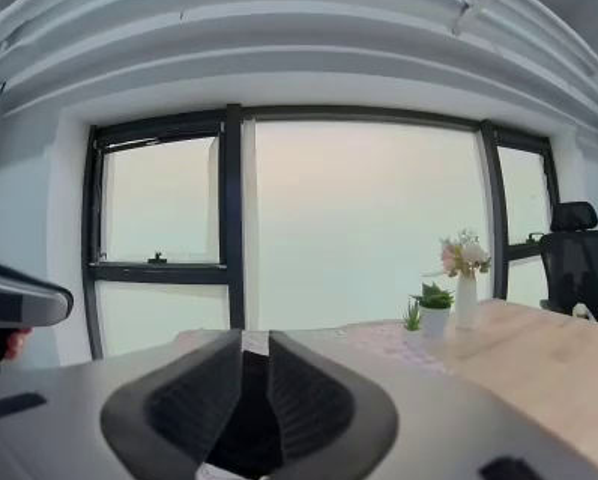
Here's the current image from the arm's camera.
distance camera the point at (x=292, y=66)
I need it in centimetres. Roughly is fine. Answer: 85cm.
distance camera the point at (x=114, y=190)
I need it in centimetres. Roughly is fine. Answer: 106cm.
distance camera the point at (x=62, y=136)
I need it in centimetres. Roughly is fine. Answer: 73cm.
